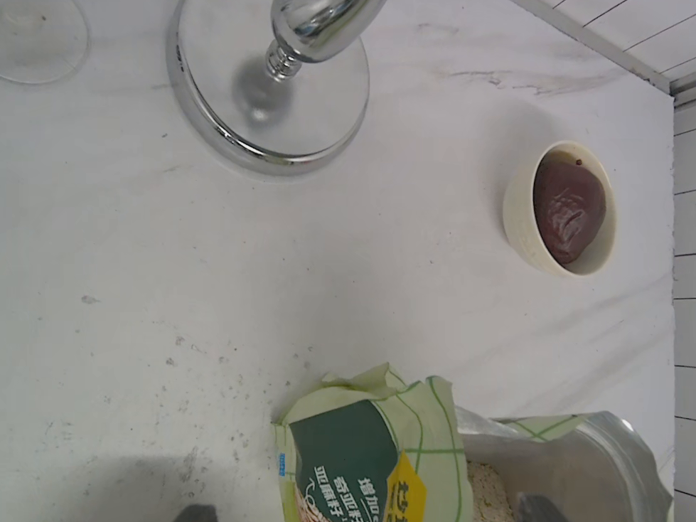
Q1. Tell me how much farther the gripper must advance to line up with the white bowl at <521, 227>. In cm, please.
A1. approximately 29.6 cm

Q2. Which way is the white bowl at <521, 227> from the fingertips, left or right, and how far, in cm?
A2. right 14.3 cm

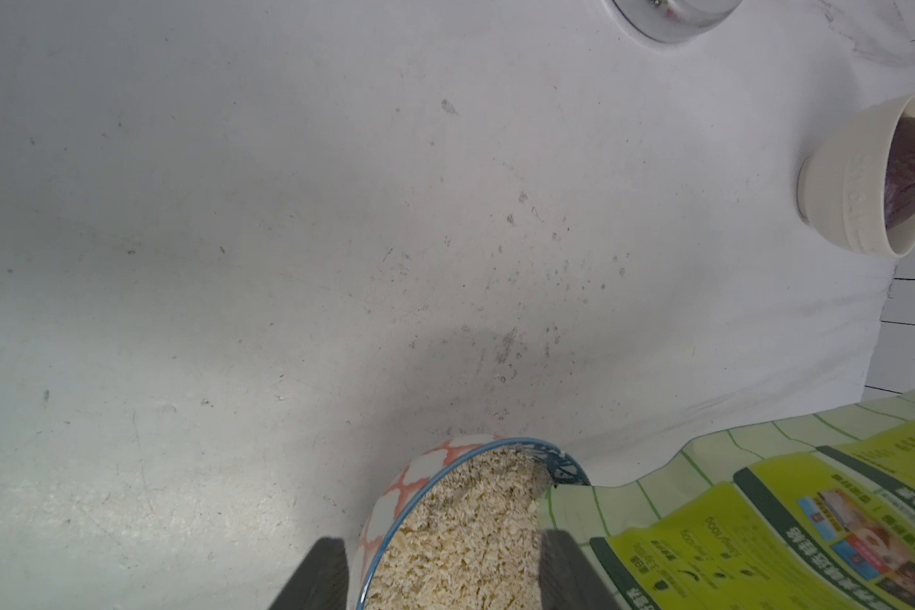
Q3. Tell me how much farther the gripper must advance to line up with the bowl at <842, 174>. In cm, please.
A3. approximately 26.6 cm

Q4. Which way is the bowl at <842, 174> from the fingertips, left or right, and how far, in cm?
A4. right 31.0 cm

